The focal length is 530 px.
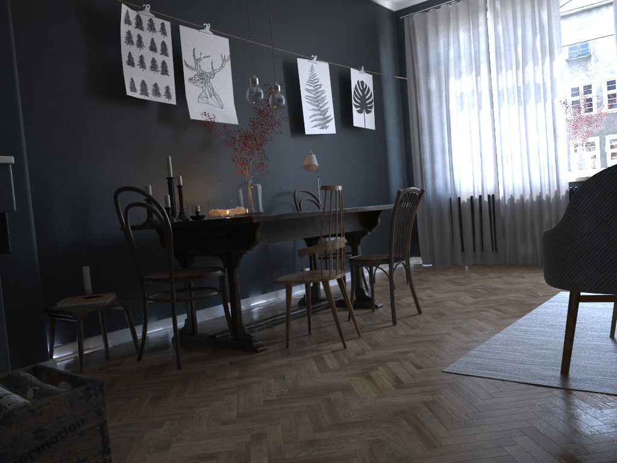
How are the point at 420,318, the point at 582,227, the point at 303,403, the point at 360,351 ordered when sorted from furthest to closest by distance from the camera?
the point at 420,318, the point at 360,351, the point at 303,403, the point at 582,227

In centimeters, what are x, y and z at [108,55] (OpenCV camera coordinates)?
(-125, -115, 335)

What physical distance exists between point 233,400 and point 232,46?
2.99 meters

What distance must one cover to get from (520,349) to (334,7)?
4022 millimetres

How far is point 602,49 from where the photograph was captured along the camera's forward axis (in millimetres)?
5124

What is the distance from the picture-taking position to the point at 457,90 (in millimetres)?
5637

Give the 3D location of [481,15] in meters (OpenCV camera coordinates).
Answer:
(1.77, -2.29, 5.45)

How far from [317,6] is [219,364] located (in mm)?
3734

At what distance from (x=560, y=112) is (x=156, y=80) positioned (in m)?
3.70

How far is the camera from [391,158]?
19.9 ft

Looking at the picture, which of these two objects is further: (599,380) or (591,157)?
(591,157)

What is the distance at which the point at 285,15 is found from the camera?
185 inches

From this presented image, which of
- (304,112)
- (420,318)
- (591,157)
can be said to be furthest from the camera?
(591,157)

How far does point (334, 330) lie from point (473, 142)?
10.7 ft

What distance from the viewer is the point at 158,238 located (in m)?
3.59

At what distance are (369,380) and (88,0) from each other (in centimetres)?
278

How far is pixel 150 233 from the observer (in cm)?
355

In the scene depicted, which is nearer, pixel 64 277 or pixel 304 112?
pixel 64 277

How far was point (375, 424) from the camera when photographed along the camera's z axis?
178 centimetres

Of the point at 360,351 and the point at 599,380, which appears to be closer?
the point at 599,380

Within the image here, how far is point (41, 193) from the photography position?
3002 millimetres

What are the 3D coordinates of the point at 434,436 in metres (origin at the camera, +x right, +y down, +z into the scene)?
(0.39, 0.61, 1.66)

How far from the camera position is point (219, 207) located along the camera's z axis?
4.03 m
